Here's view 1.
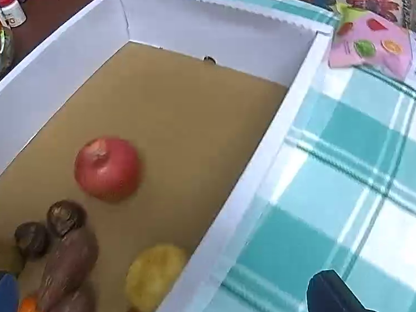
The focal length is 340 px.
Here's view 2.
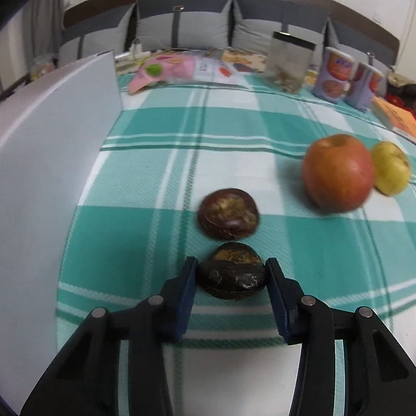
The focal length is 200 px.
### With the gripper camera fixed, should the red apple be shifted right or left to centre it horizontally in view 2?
left

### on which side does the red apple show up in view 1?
left

